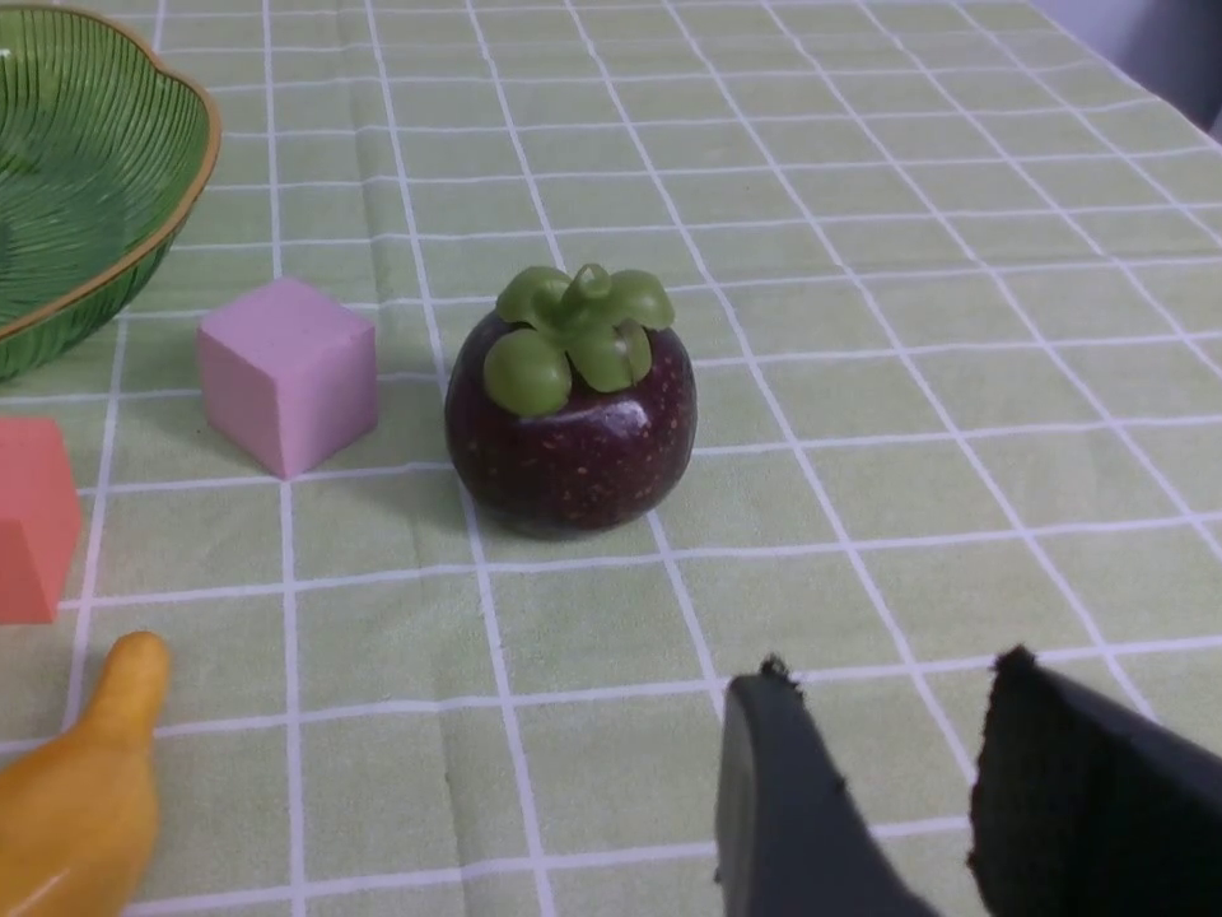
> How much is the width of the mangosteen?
60mm.
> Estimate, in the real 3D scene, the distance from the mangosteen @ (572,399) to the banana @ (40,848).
144mm.
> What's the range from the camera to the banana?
192mm.
